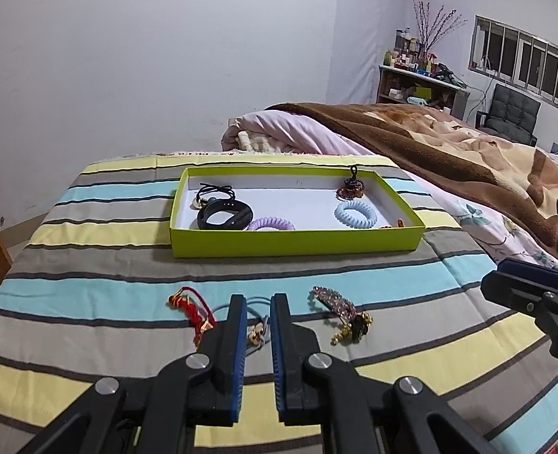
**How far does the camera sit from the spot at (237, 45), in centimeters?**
127.8 cm

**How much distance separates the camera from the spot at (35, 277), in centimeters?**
22.1 cm

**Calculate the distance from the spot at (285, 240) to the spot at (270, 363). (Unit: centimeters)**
12.2 cm

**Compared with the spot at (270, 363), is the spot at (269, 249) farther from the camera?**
Yes

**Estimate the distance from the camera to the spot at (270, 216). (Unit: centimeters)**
35.7 cm

